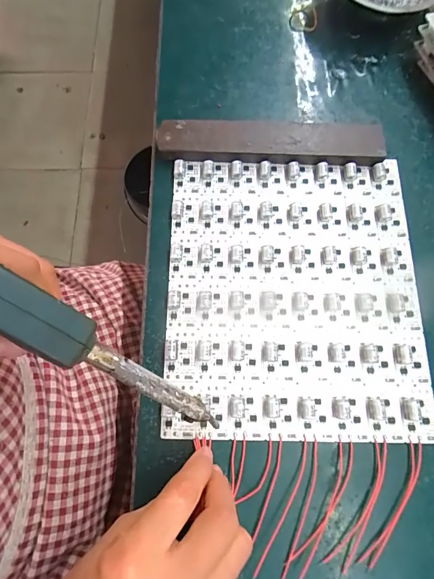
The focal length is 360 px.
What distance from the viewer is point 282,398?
272mm

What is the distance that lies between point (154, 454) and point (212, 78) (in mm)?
339

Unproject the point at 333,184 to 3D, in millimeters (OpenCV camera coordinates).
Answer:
(104, -95, 317)

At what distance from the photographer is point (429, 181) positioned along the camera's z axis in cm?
32.0

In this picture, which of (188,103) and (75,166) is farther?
(75,166)

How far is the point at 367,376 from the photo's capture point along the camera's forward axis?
10.91 inches

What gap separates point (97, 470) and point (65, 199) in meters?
1.051

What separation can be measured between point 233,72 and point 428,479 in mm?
381

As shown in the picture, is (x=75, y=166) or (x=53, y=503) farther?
(x=75, y=166)

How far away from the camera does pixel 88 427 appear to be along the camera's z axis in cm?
31.3

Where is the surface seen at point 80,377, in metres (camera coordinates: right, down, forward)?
(-0.125, 0.080, 0.326)

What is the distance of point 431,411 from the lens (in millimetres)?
272

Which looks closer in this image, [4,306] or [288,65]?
[4,306]

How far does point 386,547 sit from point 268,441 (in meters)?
0.102

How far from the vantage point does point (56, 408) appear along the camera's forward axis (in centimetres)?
29.7

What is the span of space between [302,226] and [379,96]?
16.2cm

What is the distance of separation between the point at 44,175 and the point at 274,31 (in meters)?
1.019

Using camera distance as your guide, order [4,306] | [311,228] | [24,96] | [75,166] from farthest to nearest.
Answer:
[24,96] → [75,166] → [311,228] → [4,306]

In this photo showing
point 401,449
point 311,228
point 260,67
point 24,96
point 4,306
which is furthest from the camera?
point 24,96

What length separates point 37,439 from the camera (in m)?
0.286

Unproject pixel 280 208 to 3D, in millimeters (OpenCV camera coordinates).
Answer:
(55, -71, 309)

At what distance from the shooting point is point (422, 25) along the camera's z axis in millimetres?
328

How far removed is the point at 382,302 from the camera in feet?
0.957
